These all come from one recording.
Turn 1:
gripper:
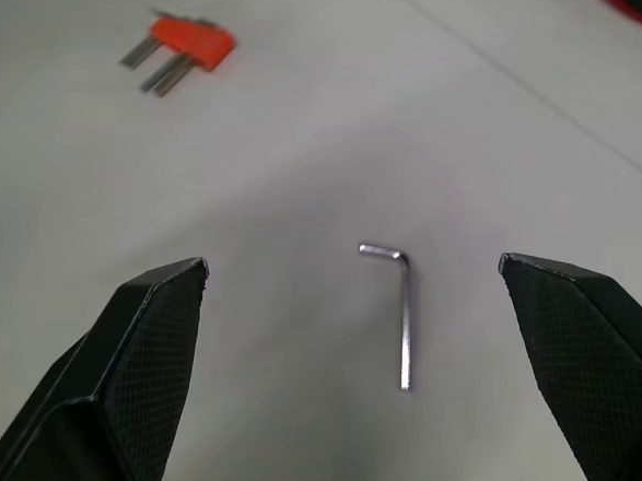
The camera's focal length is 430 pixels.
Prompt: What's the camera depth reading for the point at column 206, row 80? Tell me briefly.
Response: Roughly 26.8 cm from the viewpoint.

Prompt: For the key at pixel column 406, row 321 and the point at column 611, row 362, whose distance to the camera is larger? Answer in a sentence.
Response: I think the key at pixel column 406, row 321.

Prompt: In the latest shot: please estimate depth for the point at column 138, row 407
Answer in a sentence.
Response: I'd estimate 6.5 cm.

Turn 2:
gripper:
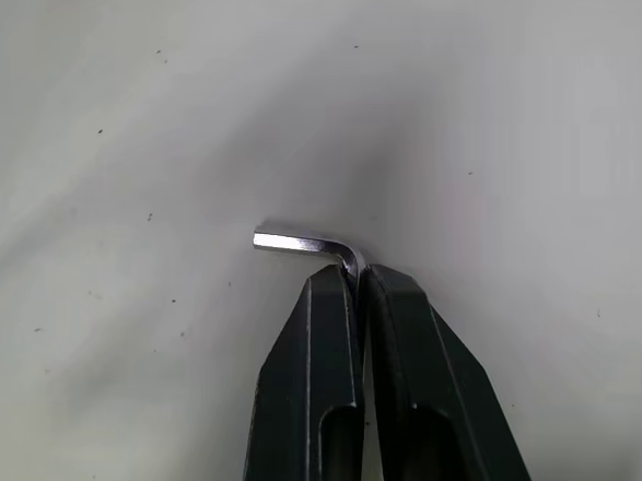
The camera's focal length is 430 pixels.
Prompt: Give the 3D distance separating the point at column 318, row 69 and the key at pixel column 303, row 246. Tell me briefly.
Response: About 5.4 cm, straight-line.

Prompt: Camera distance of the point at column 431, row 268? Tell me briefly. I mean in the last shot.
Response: Around 10.5 cm.

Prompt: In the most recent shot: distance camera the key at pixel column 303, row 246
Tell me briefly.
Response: About 10.5 cm.

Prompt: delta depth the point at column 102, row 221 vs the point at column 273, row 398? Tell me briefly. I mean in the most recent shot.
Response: 4.7 cm.

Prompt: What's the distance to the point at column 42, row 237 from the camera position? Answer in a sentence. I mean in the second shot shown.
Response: The point at column 42, row 237 sits about 10.7 cm away.

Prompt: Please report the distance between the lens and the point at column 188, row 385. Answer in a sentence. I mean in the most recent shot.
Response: I'd estimate 9.5 cm.

